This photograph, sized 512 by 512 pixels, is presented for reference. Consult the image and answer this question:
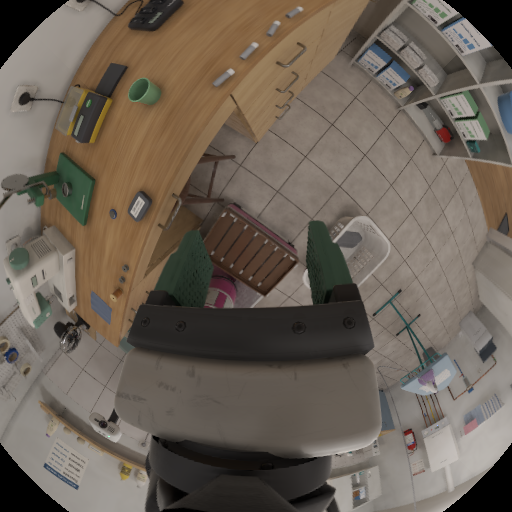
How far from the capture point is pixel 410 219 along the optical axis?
116.1cm

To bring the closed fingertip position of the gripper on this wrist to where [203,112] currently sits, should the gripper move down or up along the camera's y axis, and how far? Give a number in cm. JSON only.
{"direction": "up", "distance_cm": 28.0}

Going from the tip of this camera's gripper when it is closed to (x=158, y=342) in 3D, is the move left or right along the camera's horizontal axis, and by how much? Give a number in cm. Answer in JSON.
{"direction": "left", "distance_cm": 3.6}

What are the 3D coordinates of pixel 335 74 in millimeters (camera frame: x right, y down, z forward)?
(535, -1221, 787)

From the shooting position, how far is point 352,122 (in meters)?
0.94

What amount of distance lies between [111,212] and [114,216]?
15 mm

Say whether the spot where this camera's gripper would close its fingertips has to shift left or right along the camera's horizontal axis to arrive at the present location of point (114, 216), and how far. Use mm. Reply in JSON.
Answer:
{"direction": "left", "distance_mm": 375}

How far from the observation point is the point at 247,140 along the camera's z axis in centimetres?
107.4

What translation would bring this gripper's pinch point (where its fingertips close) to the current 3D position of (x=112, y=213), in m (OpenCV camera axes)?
(-0.380, -0.106, 0.267)

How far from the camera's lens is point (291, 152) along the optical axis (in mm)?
1085

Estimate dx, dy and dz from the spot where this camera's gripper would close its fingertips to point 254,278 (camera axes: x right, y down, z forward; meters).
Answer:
(-0.009, 0.148, 1.066)

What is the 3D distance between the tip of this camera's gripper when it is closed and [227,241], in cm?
99.1

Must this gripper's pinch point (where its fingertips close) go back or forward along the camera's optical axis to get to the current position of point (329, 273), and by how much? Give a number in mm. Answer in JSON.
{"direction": "back", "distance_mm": 48}

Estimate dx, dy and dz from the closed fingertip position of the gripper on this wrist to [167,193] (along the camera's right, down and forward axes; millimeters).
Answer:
(-214, -145, 281)

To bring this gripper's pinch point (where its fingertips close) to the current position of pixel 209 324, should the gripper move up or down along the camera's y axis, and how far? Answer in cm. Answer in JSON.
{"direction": "down", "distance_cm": 3.1}

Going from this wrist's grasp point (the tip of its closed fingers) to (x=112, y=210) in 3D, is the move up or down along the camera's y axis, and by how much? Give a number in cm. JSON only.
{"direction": "up", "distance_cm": 11.4}

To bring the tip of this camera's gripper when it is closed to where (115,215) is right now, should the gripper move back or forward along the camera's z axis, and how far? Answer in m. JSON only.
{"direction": "forward", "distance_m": 0.272}

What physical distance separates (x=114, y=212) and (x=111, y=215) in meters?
0.01

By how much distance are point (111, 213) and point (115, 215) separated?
1.4 centimetres

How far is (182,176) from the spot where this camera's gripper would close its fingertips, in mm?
399
